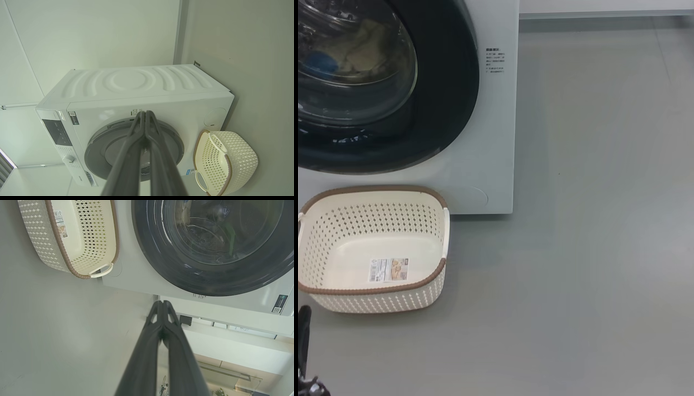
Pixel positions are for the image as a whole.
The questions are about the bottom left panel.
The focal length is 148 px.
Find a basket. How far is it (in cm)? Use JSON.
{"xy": [68, 226], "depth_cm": 48.2}
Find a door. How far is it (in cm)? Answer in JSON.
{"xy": [235, 277], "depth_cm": 44.4}
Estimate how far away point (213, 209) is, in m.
0.46
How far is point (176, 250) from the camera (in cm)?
48.9
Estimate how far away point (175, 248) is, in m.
0.49
